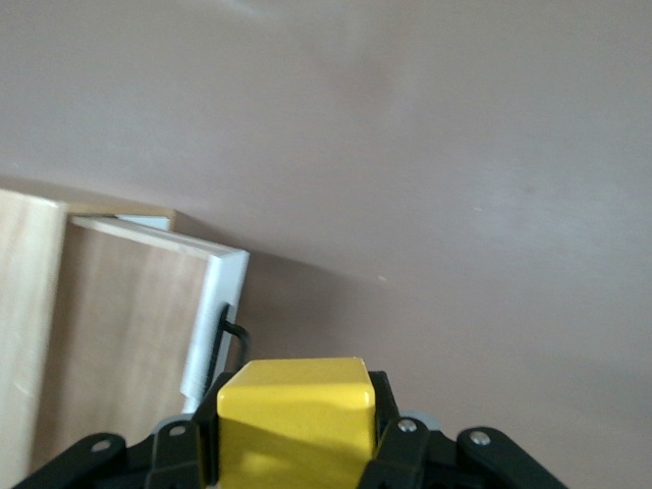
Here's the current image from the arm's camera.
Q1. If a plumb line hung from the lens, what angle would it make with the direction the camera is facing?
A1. 10 degrees

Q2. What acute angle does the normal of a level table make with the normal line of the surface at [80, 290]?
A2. 6 degrees

